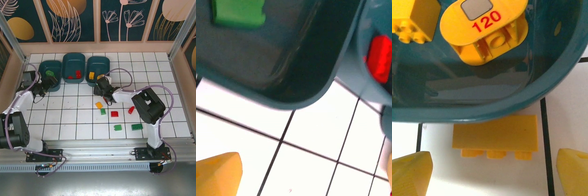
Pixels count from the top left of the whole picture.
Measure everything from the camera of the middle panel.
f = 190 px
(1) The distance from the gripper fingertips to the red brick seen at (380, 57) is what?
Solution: The distance separating the red brick seen at (380, 57) from the fingertips is 228 millimetres.
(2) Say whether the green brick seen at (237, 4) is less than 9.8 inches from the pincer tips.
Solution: yep
